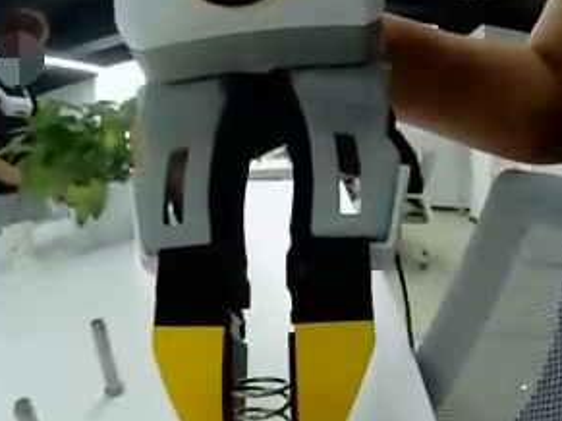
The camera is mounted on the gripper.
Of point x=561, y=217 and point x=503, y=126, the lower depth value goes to point x=561, y=217.
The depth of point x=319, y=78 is thirteen centimetres.
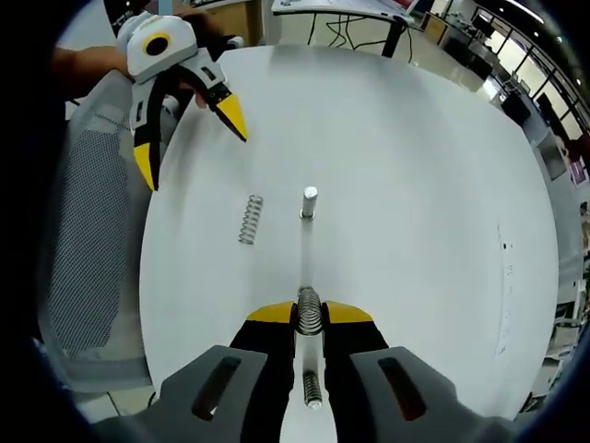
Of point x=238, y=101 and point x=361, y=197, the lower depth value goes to point x=238, y=101.
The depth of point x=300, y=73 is thirty centimetres.
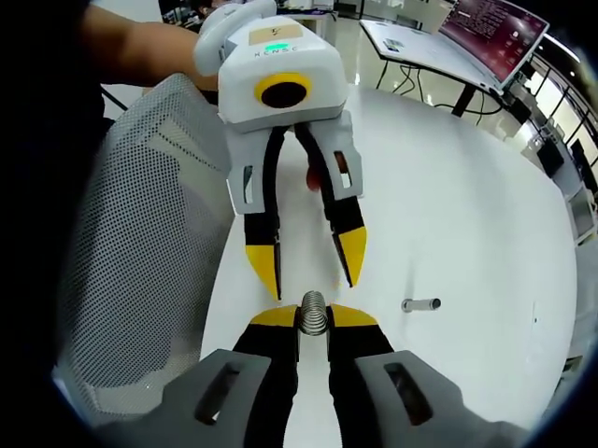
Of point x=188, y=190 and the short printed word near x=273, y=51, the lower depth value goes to the short printed word near x=273, y=51.
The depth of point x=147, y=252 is fifteen centimetres.
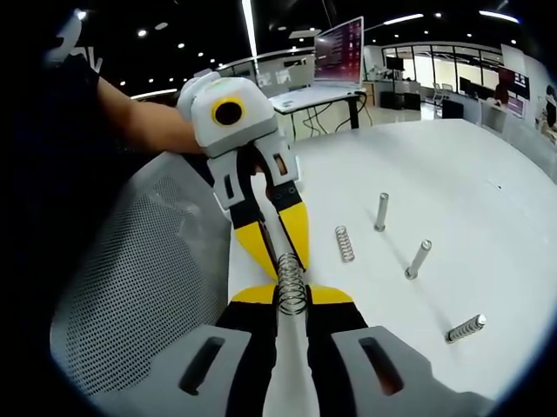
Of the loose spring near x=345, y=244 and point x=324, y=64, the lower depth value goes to the loose spring near x=345, y=244.
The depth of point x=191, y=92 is fourteen centimetres.
